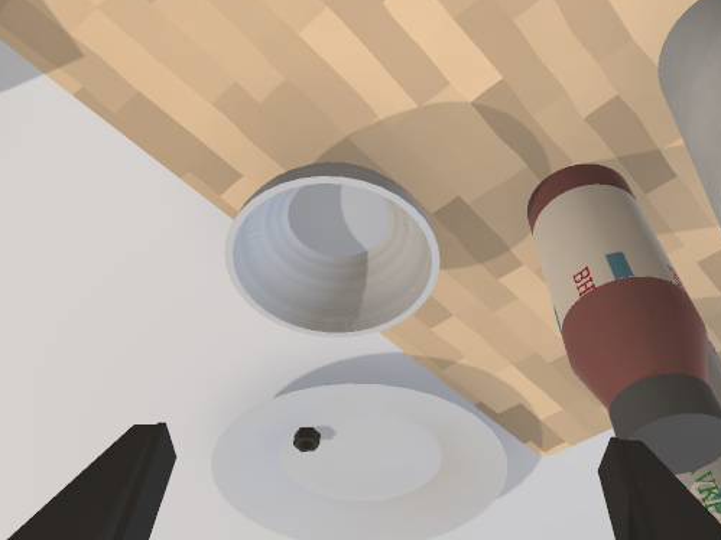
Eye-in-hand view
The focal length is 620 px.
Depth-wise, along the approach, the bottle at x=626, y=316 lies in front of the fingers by 0.071 metres.
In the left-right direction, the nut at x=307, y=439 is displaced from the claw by 0.052 metres to the left.
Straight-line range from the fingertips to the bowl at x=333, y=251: 0.170 metres.
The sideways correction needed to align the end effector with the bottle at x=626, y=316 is 0.069 metres to the right.
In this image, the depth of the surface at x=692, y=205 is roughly 0.264 metres.
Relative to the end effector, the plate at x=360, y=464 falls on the left.
